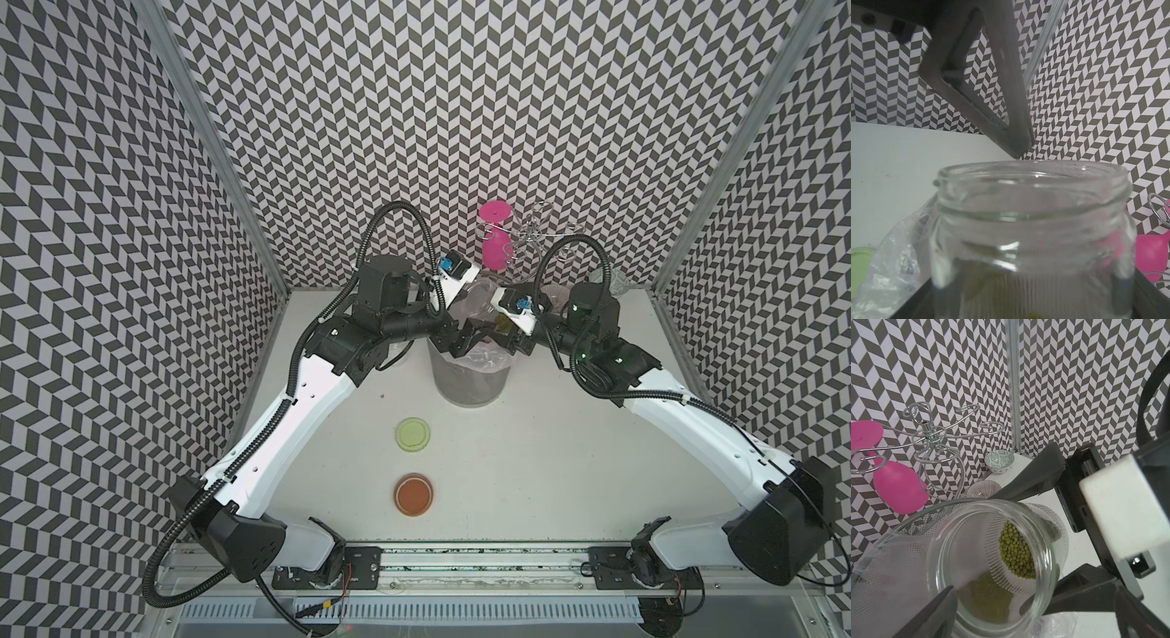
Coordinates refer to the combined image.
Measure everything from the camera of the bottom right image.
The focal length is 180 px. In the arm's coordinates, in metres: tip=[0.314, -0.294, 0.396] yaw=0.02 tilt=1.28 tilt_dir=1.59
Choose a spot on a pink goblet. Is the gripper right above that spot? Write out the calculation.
Pink goblet: pixel (895, 487)
Spot straight below the gripper: (1026, 611)
Error right in the picture ≈ -0.249 m
Error up in the picture ≈ 0.209 m
Picture right, in the arm's axes = (cos(yaw), sin(yaw)) = (cos(0.02), sin(0.02)) = (1.000, 0.020)
Picture up, in the arm's axes = (-sin(yaw), cos(yaw)) = (-0.020, 1.000)
Move = error right × picture right + error up × picture up = -0.249 × (1.000, 0.020) + 0.209 × (-0.020, 1.000) = (-0.253, 0.204) m
Target = tip + move = (0.314, -0.294) + (-0.253, 0.204) = (0.061, -0.090) m
Distance to move = √((-0.253)² + 0.204²) = 0.325 m
Lined up (within 0.02 m)? 0.325 ≥ 0.02, so no
